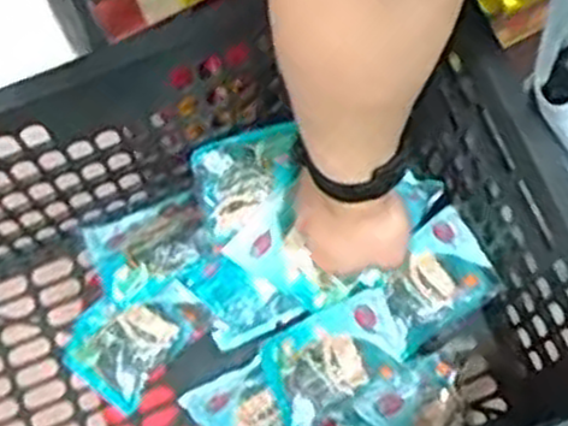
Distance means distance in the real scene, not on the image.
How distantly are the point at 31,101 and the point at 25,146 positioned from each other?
5.8cm

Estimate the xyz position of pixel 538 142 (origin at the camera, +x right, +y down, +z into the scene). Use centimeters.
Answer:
(15.4, -4.2, 56.9)

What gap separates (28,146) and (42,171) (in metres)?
0.045

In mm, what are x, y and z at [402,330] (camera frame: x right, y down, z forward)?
(94, 93, 732)

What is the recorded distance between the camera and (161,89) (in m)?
0.672

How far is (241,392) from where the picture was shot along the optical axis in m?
0.761

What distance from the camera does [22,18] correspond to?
65.55 inches

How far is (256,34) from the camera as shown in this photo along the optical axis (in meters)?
0.679

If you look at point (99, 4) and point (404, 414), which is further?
point (99, 4)

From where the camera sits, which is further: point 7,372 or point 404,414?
point 7,372

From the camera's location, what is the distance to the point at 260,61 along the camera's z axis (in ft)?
2.279

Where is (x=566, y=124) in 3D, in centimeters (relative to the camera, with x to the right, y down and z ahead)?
(16.4, -5.1, 54.7)

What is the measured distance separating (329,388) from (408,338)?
7.4 centimetres

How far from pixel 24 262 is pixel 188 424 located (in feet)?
0.680

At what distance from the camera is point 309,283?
0.753 meters

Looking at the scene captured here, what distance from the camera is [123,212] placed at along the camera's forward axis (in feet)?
2.718

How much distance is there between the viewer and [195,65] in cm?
66.9

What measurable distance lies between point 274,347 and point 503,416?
0.659ft

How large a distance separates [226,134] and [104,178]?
0.106 meters

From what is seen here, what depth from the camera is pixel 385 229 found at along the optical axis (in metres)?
0.609
